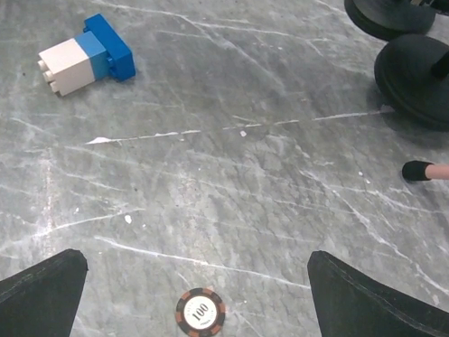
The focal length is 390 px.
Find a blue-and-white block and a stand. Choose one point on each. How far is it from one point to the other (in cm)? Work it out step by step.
Blue-and-white block: at (88, 58), depth ≈ 37.8 cm
Stand: at (383, 15), depth ≈ 45.8 cm
Gap across the image ≈ 33.3 cm
Depth gap = 45.8 − 37.8 = 8.0 cm
Straight-line distance = √(gap across the image² + depth gap²) = √(33.3² + 8.0²) = 34.2 cm
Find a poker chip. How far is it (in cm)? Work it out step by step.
Pixel: (200, 309)
Edge pixels: (175, 313), (224, 313)
Apparent size = 224 − 175 = 49 px
Actual size ≈ 3.9 cm
Distance from the camera = focal length × actual size / apparent size = 390 × 3.9 / 49 = 31.0 cm
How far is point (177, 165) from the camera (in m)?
0.37
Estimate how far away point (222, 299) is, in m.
0.33
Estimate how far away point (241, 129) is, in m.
0.40
